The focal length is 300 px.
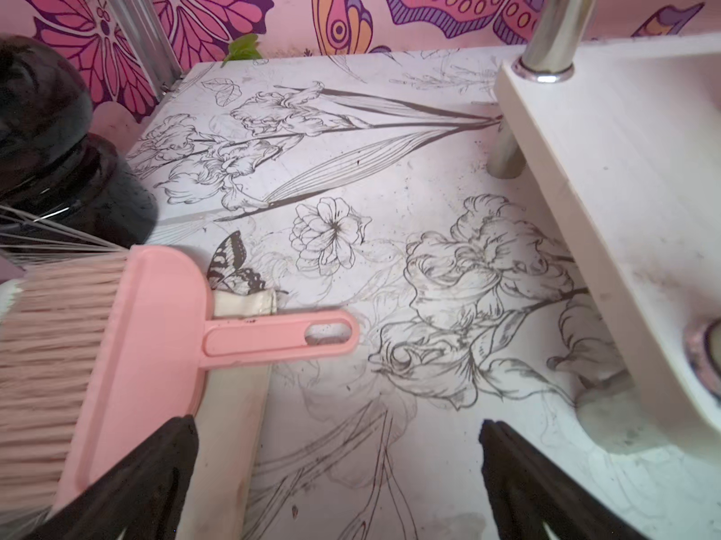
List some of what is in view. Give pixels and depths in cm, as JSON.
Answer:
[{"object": "pink brush", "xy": [145, 336], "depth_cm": 14.8}]

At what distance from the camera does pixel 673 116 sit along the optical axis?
0.469ft

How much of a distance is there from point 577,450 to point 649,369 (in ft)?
0.20

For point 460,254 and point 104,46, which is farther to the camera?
point 104,46

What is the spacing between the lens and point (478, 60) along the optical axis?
31.7 centimetres

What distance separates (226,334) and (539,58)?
213mm

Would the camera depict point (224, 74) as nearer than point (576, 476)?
No

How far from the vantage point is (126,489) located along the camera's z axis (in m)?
0.06

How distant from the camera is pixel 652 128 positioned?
0.459 ft

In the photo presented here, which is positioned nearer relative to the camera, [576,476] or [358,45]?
[576,476]

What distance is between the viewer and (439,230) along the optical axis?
199 millimetres

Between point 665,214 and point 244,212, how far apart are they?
0.22 m

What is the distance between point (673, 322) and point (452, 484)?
0.301 ft

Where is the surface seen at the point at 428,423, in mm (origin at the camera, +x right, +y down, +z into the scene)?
(30, 64, 140)

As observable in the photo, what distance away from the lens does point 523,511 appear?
0.279 ft

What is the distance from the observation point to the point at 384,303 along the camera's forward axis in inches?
6.78

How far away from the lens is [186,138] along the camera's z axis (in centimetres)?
26.9

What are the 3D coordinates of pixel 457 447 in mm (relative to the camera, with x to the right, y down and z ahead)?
(41, 71, 135)
